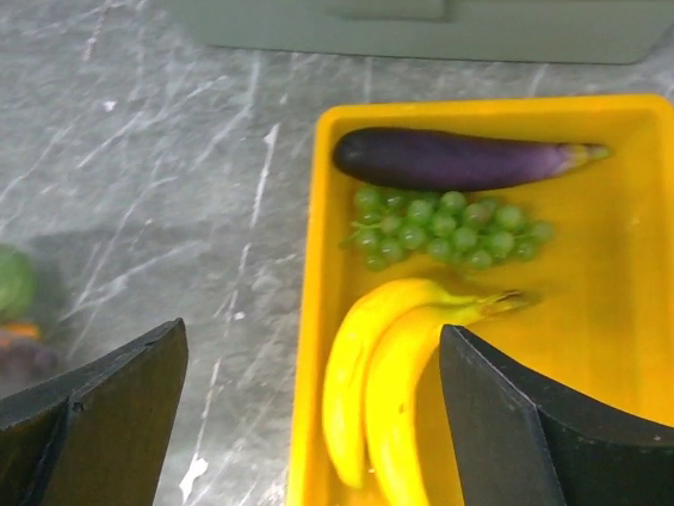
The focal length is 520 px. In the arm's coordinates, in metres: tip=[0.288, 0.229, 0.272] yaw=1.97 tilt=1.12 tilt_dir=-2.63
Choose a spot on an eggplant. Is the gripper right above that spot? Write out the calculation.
Eggplant: pixel (410, 159)
Where the gripper would land: (394, 369)
Offset right in the image ≈ 0.015 m
Offset up in the image ≈ 0.149 m
Image right, in the arm's axes = (cos(yaw), sin(yaw)) = (cos(1.97), sin(1.97)) = (-0.389, 0.921)
Image up, in the arm's axes = (-sin(yaw), cos(yaw)) = (-0.921, -0.389)
Move = offset right × image right + offset up × image up = 0.015 × (-0.389, 0.921) + 0.149 × (-0.921, -0.389) = (-0.143, -0.044) m
Goal = tip + move = (0.288, 0.229) + (-0.143, -0.044) = (0.145, 0.185) m
Length of the move = √((-0.143)² + (-0.044)²) = 0.150 m
Lined up (within 0.02 m)? 0.150 ≥ 0.02, so no
